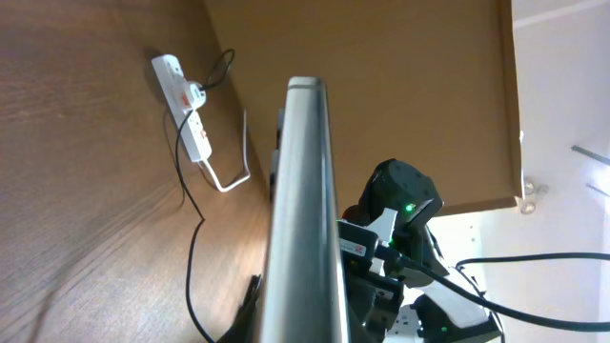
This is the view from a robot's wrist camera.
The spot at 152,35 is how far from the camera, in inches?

Roughly 22.8 in

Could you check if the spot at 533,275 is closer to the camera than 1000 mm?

No

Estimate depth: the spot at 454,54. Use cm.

Roughly 84.0 cm

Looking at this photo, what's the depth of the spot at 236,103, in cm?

Roughly 95.6 cm

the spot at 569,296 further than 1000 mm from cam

Yes

